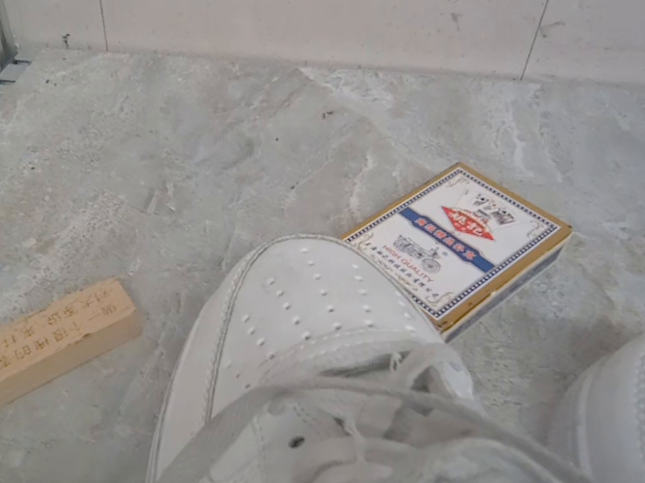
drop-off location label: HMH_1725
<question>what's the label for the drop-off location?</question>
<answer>HMH_1725</answer>
<question>Is point column 313, row 7 nearer to the camera than point column 510, row 176, or the other way round? Return JSON.</question>
<answer>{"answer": "point column 510, row 176"}</answer>
<question>Of the playing-card box seen at column 456, row 241 and the wooden block seen at column 44, row 345, which has the smaller depth? Return JSON.</question>
<answer>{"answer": "wooden block"}</answer>
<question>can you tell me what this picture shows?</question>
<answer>a white lace-up shoe fills the foreground on a grey stone-patterned surface, with a playing-card box behind it, a wooden block with writing on the left and part of another white shoe on the right.</answer>
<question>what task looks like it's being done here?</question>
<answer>it seems to involve handling or arranging a pair of white shoes, though the exact task isn't clear.</answer>
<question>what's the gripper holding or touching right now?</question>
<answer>no gripper fingers are visible, so i can't tell if it's holding or touching anything.</answer>
